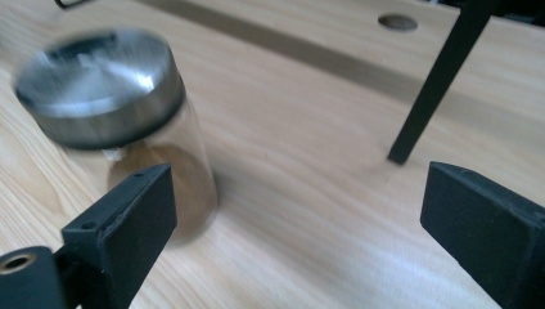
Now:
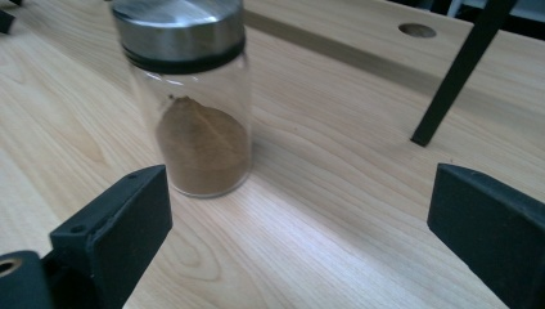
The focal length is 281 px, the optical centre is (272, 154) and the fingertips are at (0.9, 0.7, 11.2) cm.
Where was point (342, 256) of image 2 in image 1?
[311, 305]
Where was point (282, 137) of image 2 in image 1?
[250, 165]
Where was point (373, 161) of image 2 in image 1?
[347, 188]
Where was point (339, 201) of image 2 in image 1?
[310, 239]
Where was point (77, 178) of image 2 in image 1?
[33, 233]
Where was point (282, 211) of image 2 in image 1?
[250, 257]
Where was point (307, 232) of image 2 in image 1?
[276, 279]
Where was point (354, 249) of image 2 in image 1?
[324, 296]
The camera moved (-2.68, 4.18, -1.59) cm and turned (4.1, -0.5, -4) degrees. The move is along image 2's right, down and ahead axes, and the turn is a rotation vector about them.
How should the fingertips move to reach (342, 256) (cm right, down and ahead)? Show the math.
Same point in image 1: (311, 305)
Lens distortion: small
With the camera's turn undone = (311, 305) rotated by (-4.1, 0.5, 4) degrees = (303, 335)
Shift in y = 335 − 256 = 79 px
Pixels from centre = 335 − 154 = 181 px
Depth = (focal length × move down − pixels from centre × move ahead) ÷ shift = (281 × 4.18 − 181 × (-1.59)) ÷ 79 = (1174.58 − (-287.79)) ÷ 79 = 1462.37 ÷ 79 = 18.5 cm
Right of the camera = (x − centre x) × depth ÷ focal length = (342 − 272) × 18.5 ÷ 281 = 4.6 cm
Down from the camera = (y − centre y) × depth ÷ focal length = (256 − 154) × 18.5 ÷ 281 = 6.7 cm
Offset = (right, down, depth) − fingertips = (4.6, 6.7, 18.5) − (0.9, 0.7, 11.2) = (3.7, 6.0, 7.3) cm
If I closed now, would that point be between the fingertips? no
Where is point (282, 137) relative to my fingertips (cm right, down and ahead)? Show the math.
Same point in image 1: (250, 165)
Lens distortion: small
With the camera's turn undone = (250, 165) rotated by (-4.1, 0.5, 4) degrees = (251, 184)
Shift in y = 184 − 137 = 47 px
Pixels from centre = 184 − 154 = 30 px
Depth = (focal length × move down − pixels from centre × move ahead) ÷ shift = (281 × 4.18 − 30 × (-1.59)) ÷ 47 = (1174.58 − (-47.7)) ÷ 47 = 1222.28 ÷ 47 = 26.0 cm
Right of the camera = (x − centre x) × depth ÷ focal length = (282 − 272) × 26.0 ÷ 281 = 0.9 cm
Down from the camera = (y − centre y) × depth ÷ focal length = (137 − 154) × 26.0 ÷ 281 = -1.6 cm
Offset = (right, down, depth) − fingertips = (0.9, -1.6, 26.0) − (0.9, 0.7, 11.2) = (0.0, -2.3, 14.8) cm
If I closed now, would that point be between the fingertips? no
